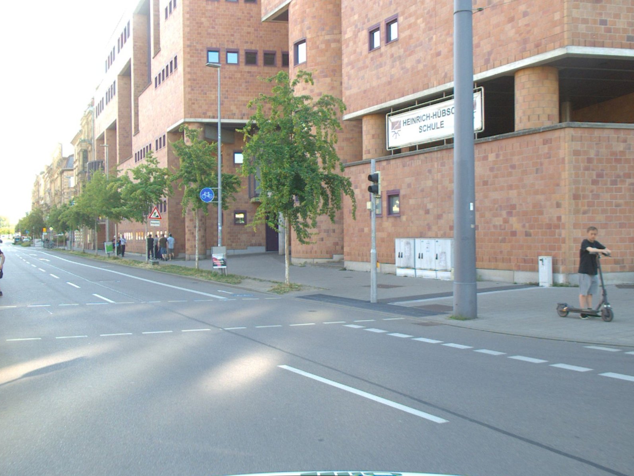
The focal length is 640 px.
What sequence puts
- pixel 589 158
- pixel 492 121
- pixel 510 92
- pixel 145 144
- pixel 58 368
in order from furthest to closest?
pixel 145 144 → pixel 492 121 → pixel 510 92 → pixel 589 158 → pixel 58 368

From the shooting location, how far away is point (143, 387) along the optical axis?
720 centimetres

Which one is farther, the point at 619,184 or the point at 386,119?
the point at 386,119

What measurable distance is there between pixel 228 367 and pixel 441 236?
16.0 m

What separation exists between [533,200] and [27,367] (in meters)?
15.5

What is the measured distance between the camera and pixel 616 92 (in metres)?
23.1

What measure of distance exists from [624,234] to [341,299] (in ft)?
27.9

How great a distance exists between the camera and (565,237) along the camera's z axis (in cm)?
1845

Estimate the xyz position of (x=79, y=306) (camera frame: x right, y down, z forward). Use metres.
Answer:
(-6.35, 1.75, 17.15)

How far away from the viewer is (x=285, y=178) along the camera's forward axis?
770 inches

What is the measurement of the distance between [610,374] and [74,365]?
6860 mm

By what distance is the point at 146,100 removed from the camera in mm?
50809

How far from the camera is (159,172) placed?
46846 millimetres

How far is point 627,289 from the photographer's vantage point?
58.1 ft

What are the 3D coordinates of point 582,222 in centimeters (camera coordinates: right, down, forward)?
(765, -42, 1843)

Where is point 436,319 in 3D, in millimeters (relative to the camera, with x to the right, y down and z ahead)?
(2550, 1651, 13675)

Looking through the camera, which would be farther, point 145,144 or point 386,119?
point 145,144

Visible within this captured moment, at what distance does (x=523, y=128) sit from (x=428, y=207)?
16.0 ft

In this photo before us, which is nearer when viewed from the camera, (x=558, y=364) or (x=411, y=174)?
(x=558, y=364)

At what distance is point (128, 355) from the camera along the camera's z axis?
9356 mm

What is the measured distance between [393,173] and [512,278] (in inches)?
284

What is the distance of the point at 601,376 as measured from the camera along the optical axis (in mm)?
7684

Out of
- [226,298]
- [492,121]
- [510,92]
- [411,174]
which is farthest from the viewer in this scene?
[492,121]
